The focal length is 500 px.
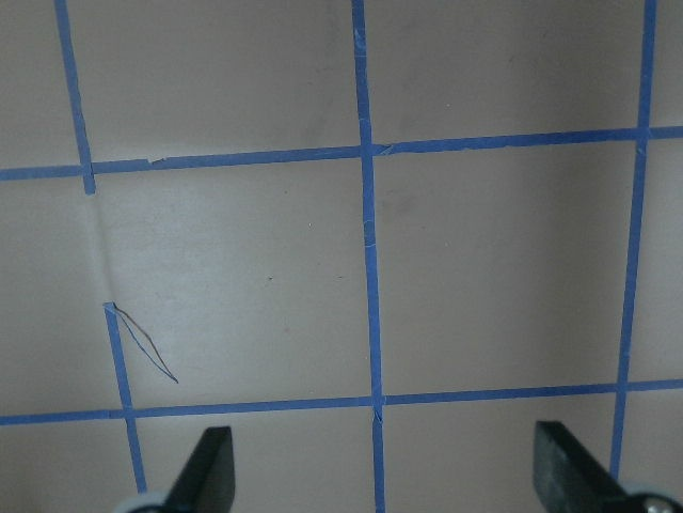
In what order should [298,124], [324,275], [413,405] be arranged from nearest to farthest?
1. [298,124]
2. [324,275]
3. [413,405]

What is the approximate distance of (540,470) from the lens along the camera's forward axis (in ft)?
0.46

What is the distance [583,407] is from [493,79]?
0.33 metres

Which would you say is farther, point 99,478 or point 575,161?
point 99,478

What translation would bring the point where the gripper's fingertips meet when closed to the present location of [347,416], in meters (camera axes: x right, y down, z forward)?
(-0.008, 0.100, 0.332)

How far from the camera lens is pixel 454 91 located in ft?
1.38

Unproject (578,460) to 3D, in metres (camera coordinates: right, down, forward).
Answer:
(0.057, 0.050, 0.121)

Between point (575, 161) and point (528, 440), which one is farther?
point (528, 440)

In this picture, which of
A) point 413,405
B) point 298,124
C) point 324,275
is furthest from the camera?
point 413,405

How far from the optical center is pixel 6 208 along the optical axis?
444mm

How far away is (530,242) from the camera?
0.45 m

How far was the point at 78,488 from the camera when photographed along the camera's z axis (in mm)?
513

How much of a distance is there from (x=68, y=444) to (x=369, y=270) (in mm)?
352

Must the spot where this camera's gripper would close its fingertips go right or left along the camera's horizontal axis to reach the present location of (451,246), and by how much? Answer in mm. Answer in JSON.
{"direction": "right", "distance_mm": 87}

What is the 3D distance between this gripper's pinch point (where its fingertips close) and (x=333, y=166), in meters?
0.31

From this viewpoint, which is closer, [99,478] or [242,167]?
[242,167]

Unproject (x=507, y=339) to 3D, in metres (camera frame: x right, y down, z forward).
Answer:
(0.156, 0.079, 0.473)

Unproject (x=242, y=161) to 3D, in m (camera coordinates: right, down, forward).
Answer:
(-0.088, -0.083, 0.434)

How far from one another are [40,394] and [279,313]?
0.25 metres

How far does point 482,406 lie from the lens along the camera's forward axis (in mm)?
489

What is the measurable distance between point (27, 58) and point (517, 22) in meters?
0.41

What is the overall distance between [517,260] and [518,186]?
0.220 ft

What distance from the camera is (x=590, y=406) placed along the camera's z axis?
489 mm

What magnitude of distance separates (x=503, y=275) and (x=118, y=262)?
1.158 feet

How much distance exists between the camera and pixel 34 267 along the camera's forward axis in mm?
456

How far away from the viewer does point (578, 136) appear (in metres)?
0.43

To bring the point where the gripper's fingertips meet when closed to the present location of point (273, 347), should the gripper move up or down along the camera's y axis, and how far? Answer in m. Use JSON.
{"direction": "down", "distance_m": 0.030}
